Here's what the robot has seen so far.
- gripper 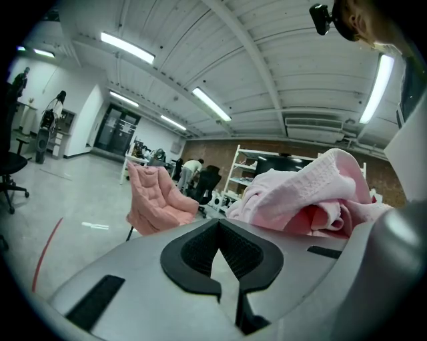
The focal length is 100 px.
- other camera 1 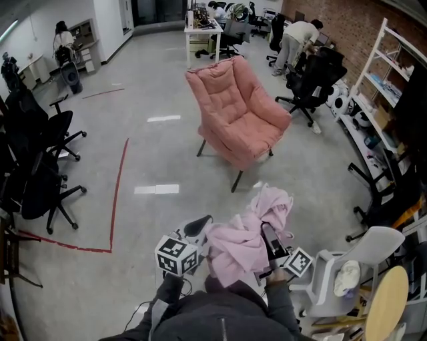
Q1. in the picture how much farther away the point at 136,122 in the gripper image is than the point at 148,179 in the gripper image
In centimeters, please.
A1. Roughly 356 centimeters.

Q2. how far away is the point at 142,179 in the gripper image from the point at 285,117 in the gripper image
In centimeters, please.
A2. Roughly 298 centimeters.

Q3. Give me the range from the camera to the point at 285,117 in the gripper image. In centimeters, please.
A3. Roughly 199 centimeters.

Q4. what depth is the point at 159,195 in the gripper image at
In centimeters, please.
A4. Roughly 110 centimeters.

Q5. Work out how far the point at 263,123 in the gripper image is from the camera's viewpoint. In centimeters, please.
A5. Roughly 279 centimeters.

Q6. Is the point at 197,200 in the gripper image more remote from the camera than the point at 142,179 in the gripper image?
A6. Yes.

